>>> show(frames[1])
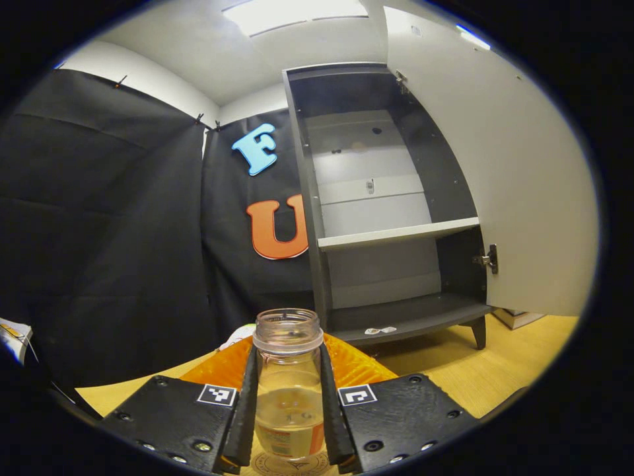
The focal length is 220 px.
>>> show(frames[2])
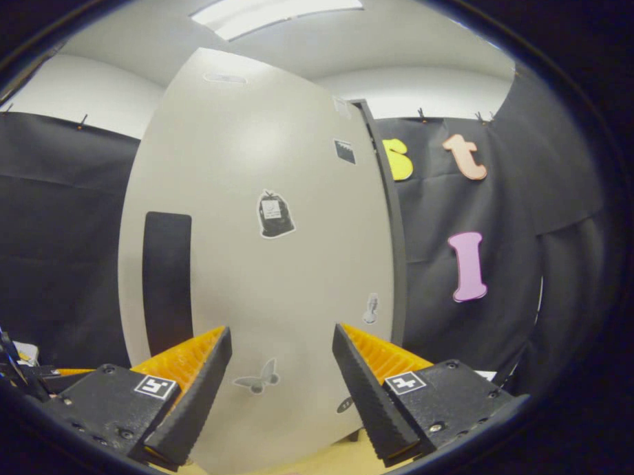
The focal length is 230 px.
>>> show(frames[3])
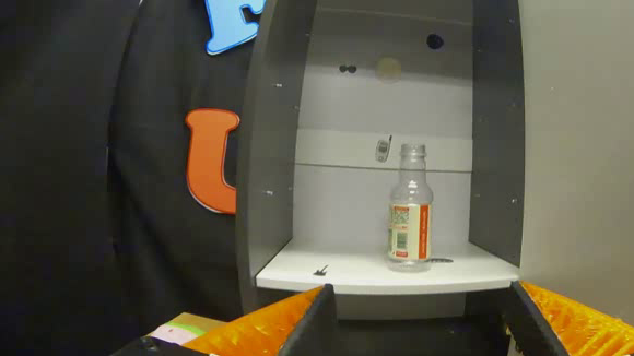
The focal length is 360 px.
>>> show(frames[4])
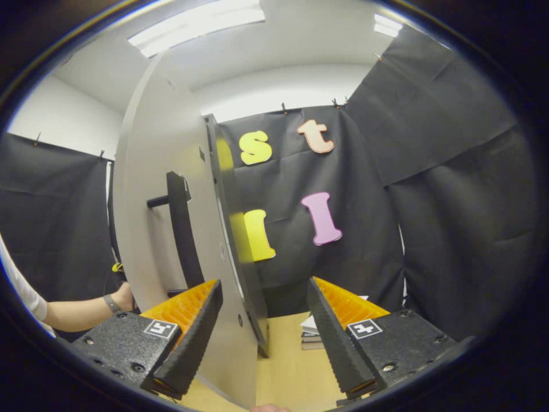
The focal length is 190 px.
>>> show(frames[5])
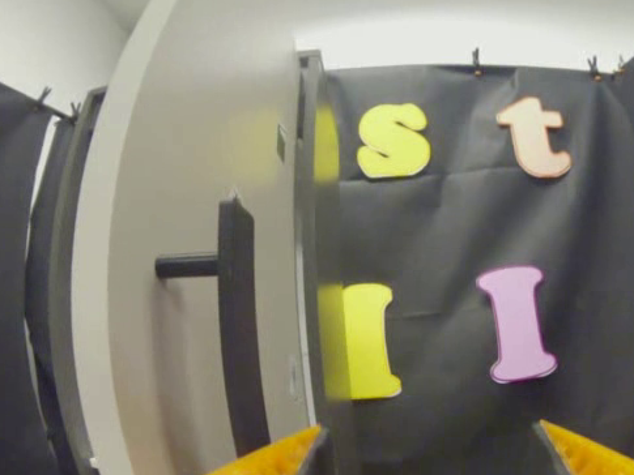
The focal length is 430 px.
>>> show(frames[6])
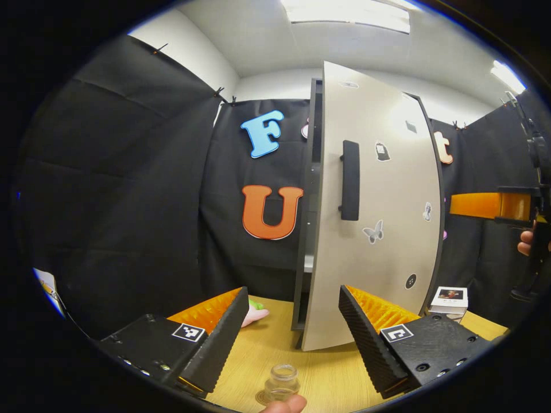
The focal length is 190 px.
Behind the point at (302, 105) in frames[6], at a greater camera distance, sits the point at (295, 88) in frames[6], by 13.4 in.
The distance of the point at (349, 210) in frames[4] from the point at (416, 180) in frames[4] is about 14.9 in.
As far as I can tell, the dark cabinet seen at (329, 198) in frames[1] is 24.8 in from the camera.
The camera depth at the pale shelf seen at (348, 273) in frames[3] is 16.7 in.
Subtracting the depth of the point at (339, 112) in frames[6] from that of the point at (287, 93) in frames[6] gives 37.7 in.
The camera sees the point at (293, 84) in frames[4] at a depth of 44.1 in.
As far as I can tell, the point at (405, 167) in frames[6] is 11.4 in from the camera.
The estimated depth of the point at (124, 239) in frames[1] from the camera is 21.5 in.
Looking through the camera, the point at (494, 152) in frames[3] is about 18.9 in away.
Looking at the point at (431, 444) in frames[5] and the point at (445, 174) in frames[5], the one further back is the point at (445, 174) in frames[5].
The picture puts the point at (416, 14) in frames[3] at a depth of 23.6 in.
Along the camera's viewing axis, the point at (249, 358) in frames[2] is 6.6 in out.
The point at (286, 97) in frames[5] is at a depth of 17.1 in.
